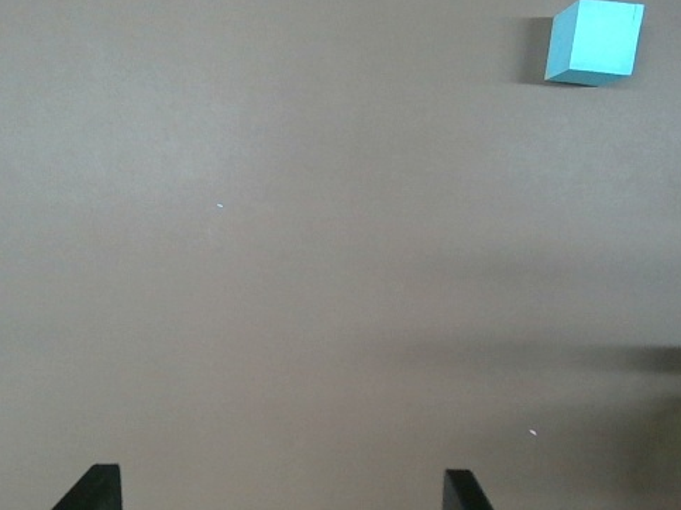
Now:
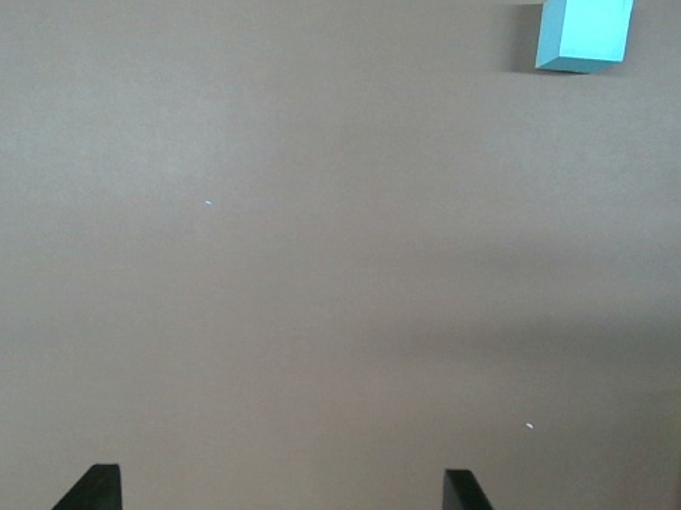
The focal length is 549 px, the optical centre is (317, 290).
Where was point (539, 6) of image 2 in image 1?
[549, 19]
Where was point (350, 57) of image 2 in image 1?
[363, 65]
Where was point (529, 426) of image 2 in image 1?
[532, 432]
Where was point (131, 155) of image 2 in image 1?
[145, 158]
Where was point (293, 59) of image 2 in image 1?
[307, 66]
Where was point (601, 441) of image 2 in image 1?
[604, 449]
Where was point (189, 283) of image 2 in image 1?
[199, 286]
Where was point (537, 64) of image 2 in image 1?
[547, 76]
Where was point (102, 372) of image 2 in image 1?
[110, 372]
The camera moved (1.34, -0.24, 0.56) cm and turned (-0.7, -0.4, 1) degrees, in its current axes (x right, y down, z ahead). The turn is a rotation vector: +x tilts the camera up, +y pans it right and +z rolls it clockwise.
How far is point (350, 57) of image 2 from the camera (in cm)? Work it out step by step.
Same point in image 1: (363, 65)
Lens distortion: small
Corrected for the turn = (363, 65) rotated by (0.7, 0.4, -1) degrees = (363, 56)
Shift in x = 363 − 350 = 13 px
Pixels from centre = 363 − 317 = 46 px
Depth = (focal length × move right − pixels from centre × move ahead) / shift = (549 × 1.34 − 46 × 0.56) / 13 = (735.66 − 25.76) / 13 = 709.9 / 13 = 54.6 cm
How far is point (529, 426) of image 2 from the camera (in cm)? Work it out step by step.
Same point in image 1: (532, 432)
Lens distortion: small
Corrected for the turn = (532, 432) rotated by (0.7, 0.4, -1) degrees = (538, 421)
Shift in x = 538 − 529 = 9 px, too small to triangulate
Depth by eye ≈ 62.5 cm
